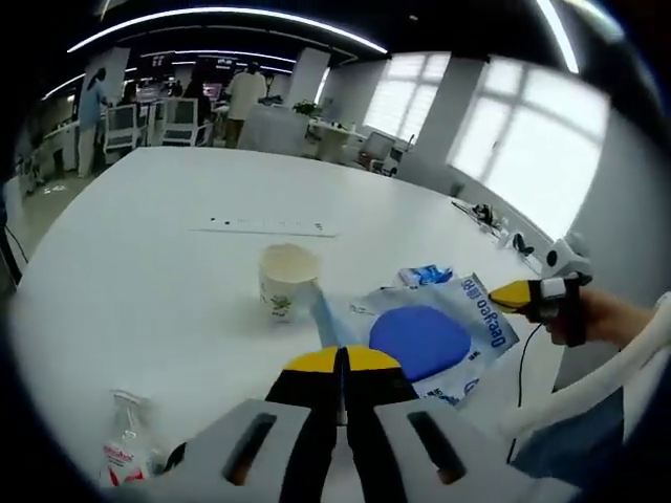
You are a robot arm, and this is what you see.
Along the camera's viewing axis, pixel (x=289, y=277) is 22.3 cm out.
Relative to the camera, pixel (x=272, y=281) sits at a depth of 21.6 cm.
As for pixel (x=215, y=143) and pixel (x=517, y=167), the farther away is pixel (x=215, y=143).
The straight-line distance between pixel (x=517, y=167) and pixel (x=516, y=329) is 210.1 cm.
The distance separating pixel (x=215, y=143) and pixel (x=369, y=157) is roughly 212.6 cm.
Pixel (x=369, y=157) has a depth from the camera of 274.0 cm.
